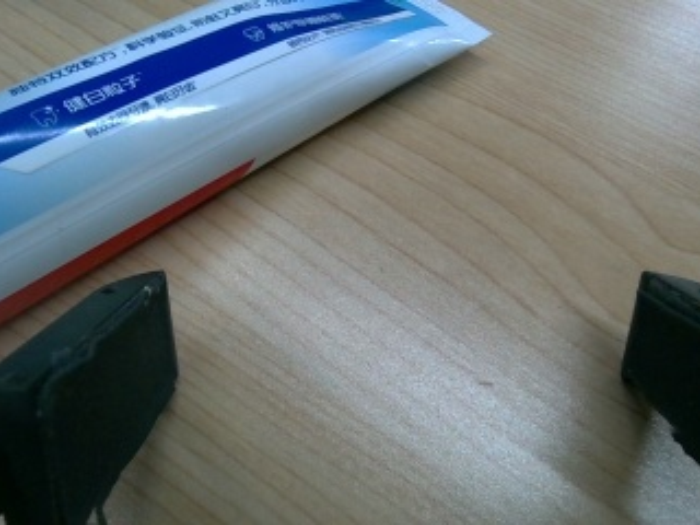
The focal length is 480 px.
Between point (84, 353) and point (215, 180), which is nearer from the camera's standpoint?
point (84, 353)

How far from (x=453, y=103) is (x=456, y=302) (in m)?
0.06

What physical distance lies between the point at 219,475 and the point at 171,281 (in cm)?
4.4

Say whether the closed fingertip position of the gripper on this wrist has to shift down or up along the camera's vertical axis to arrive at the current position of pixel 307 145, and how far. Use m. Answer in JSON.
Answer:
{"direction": "up", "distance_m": 0.039}

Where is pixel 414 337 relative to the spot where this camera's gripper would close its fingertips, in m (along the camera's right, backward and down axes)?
(0.004, 0.010, 0.008)

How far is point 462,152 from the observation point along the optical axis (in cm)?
12.4

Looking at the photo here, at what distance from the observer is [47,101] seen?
0.302 ft

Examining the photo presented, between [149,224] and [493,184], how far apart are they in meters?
0.08

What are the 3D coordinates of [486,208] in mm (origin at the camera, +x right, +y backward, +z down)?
(33, -116, -13)

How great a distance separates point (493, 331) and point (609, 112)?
0.243 ft

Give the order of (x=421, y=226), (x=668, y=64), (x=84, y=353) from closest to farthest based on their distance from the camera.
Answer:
1. (x=84, y=353)
2. (x=421, y=226)
3. (x=668, y=64)

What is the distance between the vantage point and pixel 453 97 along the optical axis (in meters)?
0.13

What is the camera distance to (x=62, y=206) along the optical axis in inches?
3.58

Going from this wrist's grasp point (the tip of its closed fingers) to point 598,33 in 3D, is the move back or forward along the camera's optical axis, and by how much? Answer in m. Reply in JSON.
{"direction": "forward", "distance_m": 0.030}

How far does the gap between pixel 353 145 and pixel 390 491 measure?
0.08 meters

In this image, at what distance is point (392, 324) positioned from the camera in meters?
0.10

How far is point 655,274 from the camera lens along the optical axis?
78 mm

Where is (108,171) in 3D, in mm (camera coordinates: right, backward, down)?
(-47, -93, -18)

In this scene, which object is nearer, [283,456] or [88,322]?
[88,322]

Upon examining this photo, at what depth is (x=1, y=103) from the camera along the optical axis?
9.1 cm

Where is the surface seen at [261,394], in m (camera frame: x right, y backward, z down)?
(-0.018, -0.097, 0.027)

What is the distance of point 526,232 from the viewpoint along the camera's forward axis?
11.3cm

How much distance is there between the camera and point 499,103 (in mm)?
131

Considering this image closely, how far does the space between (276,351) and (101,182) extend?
0.159ft

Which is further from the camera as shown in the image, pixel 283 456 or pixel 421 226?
pixel 421 226

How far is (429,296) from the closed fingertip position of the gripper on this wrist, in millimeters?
10

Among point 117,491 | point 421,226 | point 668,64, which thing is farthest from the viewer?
point 668,64
